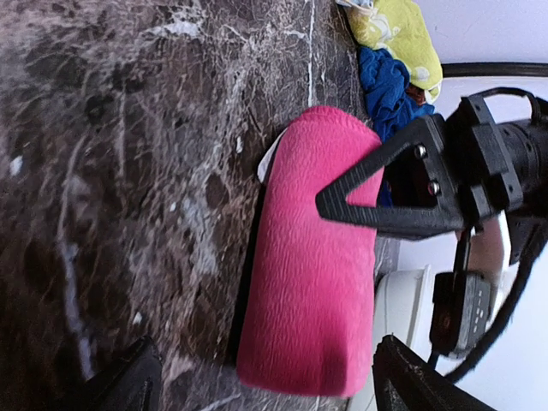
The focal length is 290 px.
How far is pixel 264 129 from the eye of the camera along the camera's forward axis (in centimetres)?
16.6

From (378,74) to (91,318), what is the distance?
373mm

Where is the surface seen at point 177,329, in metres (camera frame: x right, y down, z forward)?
(-0.039, 0.055, 0.118)

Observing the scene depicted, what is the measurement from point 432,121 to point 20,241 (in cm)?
19.5

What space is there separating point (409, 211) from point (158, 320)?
12.9cm

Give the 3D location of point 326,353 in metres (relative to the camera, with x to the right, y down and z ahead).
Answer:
(0.028, 0.068, 0.123)

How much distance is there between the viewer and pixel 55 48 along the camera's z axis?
0.224 ft

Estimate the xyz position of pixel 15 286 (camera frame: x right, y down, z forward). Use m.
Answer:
(-0.075, 0.024, 0.064)

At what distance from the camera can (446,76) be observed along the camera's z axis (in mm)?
653

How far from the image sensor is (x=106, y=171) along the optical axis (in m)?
0.09

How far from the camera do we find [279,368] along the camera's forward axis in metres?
0.12

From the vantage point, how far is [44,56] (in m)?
0.07

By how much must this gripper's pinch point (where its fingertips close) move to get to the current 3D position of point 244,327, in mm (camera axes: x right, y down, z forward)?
(-12, 11, 49)

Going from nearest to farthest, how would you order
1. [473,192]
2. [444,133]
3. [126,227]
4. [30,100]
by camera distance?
[30,100]
[126,227]
[473,192]
[444,133]

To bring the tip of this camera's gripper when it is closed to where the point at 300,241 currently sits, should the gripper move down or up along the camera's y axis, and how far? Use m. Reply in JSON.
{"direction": "up", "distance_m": 0.035}

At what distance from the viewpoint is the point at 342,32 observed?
278 millimetres

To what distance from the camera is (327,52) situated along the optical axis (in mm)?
242

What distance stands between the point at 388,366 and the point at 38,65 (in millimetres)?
150

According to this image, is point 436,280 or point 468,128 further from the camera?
point 436,280

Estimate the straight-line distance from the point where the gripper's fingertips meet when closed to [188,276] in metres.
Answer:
0.05

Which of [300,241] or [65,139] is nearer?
[65,139]

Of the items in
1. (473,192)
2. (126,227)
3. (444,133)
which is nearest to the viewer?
(126,227)

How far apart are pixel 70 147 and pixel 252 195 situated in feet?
0.32

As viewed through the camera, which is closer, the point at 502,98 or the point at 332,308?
the point at 332,308

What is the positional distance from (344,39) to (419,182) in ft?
0.72

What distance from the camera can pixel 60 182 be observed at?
7.7 cm

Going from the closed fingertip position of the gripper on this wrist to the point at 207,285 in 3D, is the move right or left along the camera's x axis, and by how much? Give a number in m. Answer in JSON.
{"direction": "left", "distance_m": 0.028}
